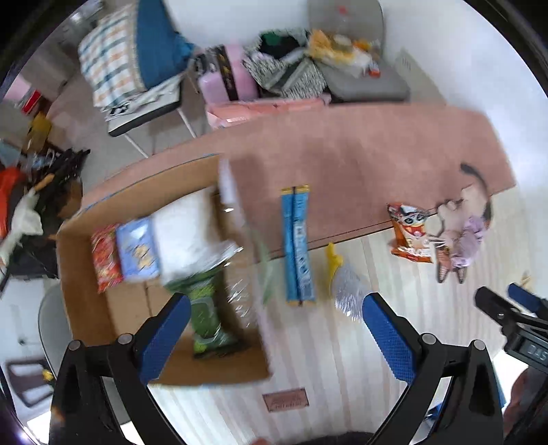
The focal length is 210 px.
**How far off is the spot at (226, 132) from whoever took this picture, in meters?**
0.324 m

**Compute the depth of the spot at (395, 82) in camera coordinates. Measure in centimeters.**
63.6 cm

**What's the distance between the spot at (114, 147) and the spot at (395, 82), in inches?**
70.6 in

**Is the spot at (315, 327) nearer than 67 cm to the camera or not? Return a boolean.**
true

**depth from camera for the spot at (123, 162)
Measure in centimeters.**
110.4 cm

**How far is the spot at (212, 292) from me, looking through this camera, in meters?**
0.252 m

